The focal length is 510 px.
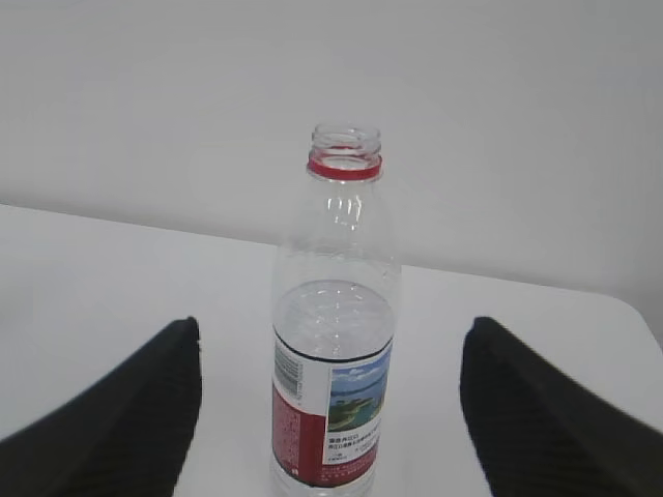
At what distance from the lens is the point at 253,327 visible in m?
0.435

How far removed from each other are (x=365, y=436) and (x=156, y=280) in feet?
0.972

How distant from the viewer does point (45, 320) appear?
1.401 feet

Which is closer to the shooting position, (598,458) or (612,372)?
(598,458)

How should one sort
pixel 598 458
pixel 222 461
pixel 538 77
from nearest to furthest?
1. pixel 598 458
2. pixel 222 461
3. pixel 538 77

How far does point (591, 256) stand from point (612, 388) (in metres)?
0.153

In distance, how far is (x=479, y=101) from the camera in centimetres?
45.4

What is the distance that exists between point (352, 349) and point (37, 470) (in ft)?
0.574

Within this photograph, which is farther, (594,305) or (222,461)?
(594,305)

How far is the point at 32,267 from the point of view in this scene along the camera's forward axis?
49.1 centimetres

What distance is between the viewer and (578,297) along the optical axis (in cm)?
50.4

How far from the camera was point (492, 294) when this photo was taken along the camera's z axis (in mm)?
500

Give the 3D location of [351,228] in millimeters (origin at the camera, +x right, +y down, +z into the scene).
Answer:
(8, 0, 217)

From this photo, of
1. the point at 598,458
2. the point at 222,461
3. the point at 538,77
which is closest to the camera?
the point at 598,458

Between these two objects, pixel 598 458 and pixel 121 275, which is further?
pixel 121 275

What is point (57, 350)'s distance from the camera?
39.8 cm

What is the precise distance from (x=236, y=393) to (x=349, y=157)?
235 mm

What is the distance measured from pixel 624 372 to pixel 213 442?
0.324m

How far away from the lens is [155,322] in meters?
0.433

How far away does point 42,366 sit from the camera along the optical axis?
38.3cm

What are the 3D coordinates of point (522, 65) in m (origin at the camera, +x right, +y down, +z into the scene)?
(0.159, -0.138, 0.432)

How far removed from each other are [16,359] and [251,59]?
31.4 cm

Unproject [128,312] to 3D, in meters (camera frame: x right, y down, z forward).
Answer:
(-0.178, 0.072, 0.444)
